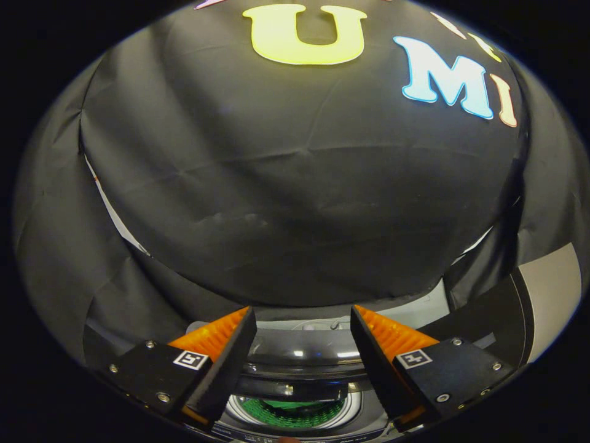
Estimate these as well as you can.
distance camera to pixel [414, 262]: 0.833 metres
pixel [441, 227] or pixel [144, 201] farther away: pixel [441, 227]
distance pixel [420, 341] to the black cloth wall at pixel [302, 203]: 0.553 metres
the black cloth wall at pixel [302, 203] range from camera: 0.609 metres
